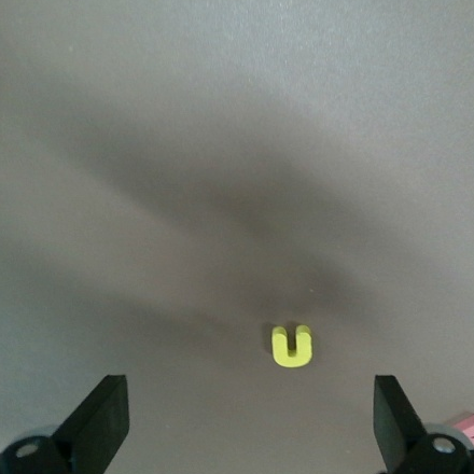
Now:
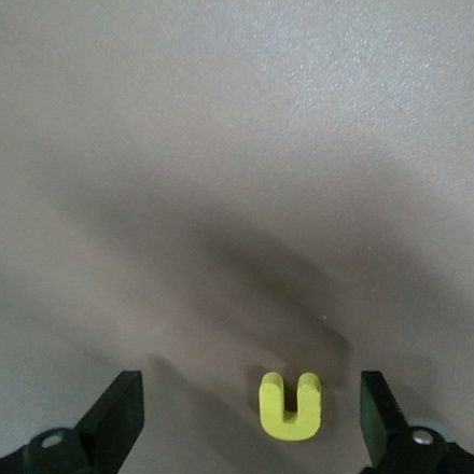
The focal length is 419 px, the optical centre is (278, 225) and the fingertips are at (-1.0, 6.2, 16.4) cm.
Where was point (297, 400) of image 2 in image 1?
[296, 342]
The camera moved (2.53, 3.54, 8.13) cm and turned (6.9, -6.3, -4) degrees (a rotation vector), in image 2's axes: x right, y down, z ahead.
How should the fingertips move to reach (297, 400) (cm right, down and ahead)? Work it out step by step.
Same point in image 1: (296, 342)
Lens distortion: small
Corrected for the turn = (296, 342) rotated by (-6.9, 6.3, 4) degrees = (334, 403)
Disparity in x = 334 - 297 = 37 px
Pixels from centre = 334 - 278 = 56 px
Depth = (focal length · move right - pixels from centre · move ahead) / disparity = (419 · 2.53 - 56 · 8.13) / 37 = (1060.07 - 455.28) / 37 = 604.79 / 37 = 16.3 cm
Right of the camera = (x - centre x) · depth / focal length = (297 - 278) · 16.3 / 419 = 0.7 cm
Down from the camera = (y - centre y) · depth / focal length = (400 - 225) · 16.3 / 419 = 6.8 cm
Offset = (right, down, depth) - fingertips = (0.7, 6.8, 16.3) - (-1.0, 6.2, 16.4) = (1.7, 0.6, -0.1) cm
Between the fingers? yes
